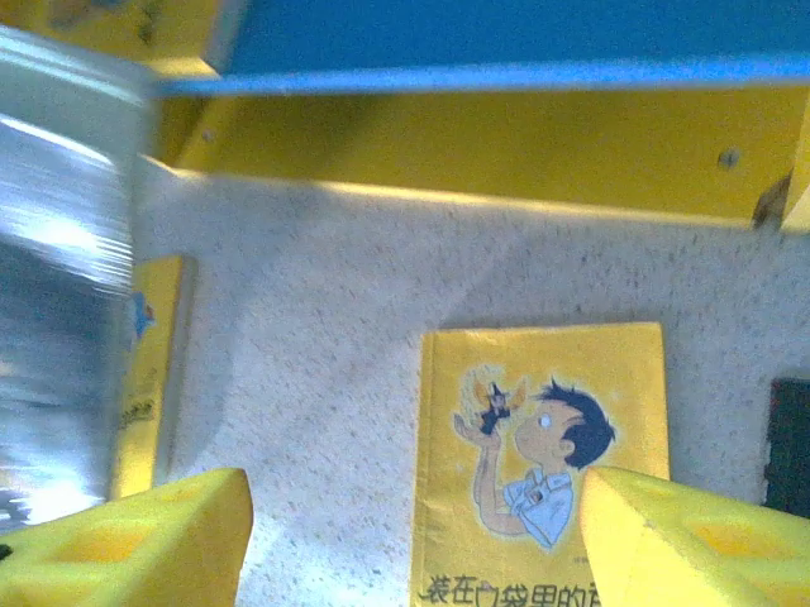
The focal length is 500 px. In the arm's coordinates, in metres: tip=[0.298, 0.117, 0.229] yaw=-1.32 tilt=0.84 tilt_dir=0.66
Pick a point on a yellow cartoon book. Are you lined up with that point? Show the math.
Yellow cartoon book: at (524, 407)
Where the gripper would land if it went straight down: (563, 466)
Gap right in the image ≈ -0.018 m
Gap up in the image ≈ 0.033 m
Image right, in the arm's axes = (cos(yaw), sin(yaw)) = (cos(-1.32), sin(-1.32)) = (0.248, -0.969)
Image up, in the arm's axes = (-sin(yaw), cos(yaw)) = (0.969, 0.248)
Move = gap right × image right + gap up × image up = -0.018 × (0.248, -0.969) + 0.033 × (0.969, 0.248) = (0.028, 0.026) m
Goal = tip + move = (0.298, 0.117) + (0.028, 0.026) = (0.326, 0.143) m
Distance to move = √(0.028² + 0.026²) = 0.038 m
Lined up (within 0.02 m)? 0.038 ≥ 0.02, so no
